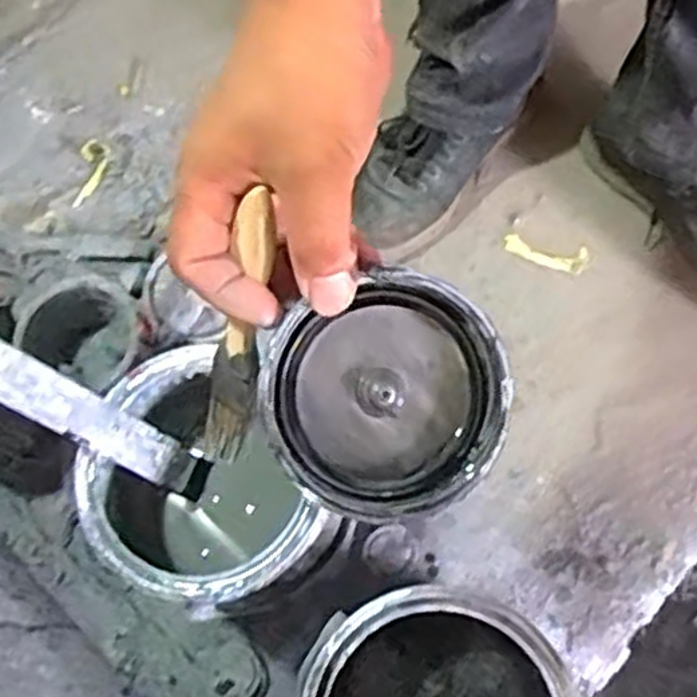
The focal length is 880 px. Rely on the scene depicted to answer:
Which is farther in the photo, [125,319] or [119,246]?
[119,246]

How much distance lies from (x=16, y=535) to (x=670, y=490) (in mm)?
555

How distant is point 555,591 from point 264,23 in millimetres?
547

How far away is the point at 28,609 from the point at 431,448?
441 mm

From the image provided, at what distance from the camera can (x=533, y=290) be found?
79.8 cm

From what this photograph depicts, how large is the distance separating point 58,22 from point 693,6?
0.657m

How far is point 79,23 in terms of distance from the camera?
3.112 ft

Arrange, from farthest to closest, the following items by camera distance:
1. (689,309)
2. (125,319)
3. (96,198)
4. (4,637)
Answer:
1. (96,198)
2. (689,309)
3. (125,319)
4. (4,637)

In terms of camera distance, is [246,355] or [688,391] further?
[688,391]

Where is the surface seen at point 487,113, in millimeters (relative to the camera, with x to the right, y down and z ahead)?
(119, -201, 747)

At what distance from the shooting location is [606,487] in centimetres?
73.3

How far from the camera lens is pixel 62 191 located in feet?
2.861

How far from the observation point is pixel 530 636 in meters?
0.528

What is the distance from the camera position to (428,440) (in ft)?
1.205

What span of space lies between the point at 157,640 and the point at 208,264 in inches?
19.11

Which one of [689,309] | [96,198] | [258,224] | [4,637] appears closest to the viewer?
[258,224]

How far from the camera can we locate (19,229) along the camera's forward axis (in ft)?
2.797

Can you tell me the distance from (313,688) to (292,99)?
1.185 ft

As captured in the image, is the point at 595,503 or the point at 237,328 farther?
the point at 595,503

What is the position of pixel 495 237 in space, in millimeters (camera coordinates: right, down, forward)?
(137, -103, 815)

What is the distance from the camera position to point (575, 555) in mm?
720

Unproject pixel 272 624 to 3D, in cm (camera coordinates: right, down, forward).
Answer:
(-6.2, 22.6, 72.4)

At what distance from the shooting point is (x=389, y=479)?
0.362 m
